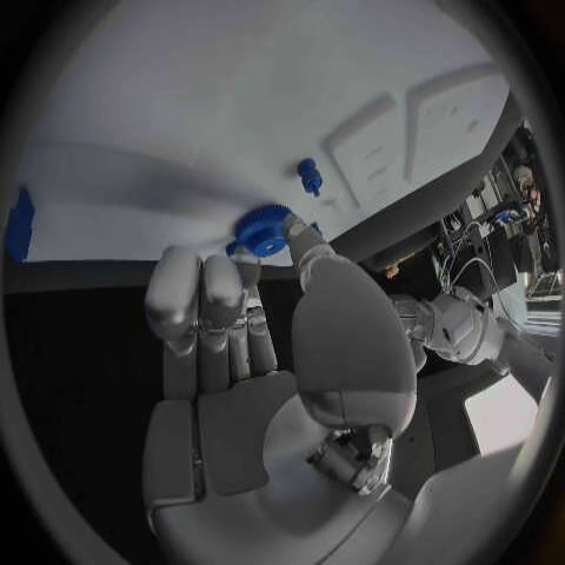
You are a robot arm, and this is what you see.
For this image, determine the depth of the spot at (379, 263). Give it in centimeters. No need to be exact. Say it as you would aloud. one hundred fifteen centimetres
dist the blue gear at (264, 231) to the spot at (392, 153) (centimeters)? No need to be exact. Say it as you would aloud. twelve centimetres
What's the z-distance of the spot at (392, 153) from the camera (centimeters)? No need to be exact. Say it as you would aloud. nine centimetres
